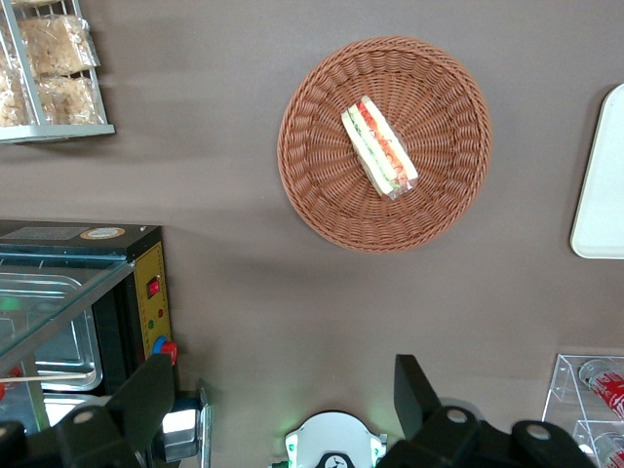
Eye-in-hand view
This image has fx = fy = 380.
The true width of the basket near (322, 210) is 29 cm.
